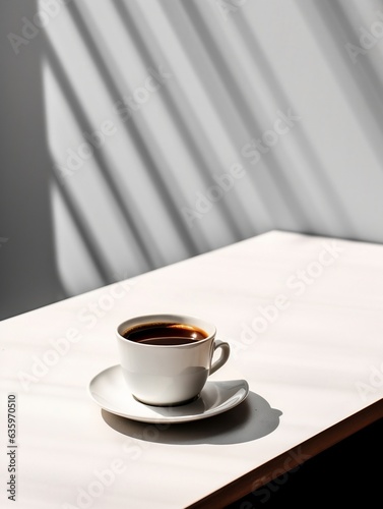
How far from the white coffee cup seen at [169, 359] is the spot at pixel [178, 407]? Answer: 5.3 cm
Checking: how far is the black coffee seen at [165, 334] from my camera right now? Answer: 117.1 cm
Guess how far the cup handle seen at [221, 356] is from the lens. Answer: 117.2 cm
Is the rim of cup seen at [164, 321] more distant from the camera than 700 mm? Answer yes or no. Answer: yes
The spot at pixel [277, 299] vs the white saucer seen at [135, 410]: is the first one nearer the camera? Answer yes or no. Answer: no
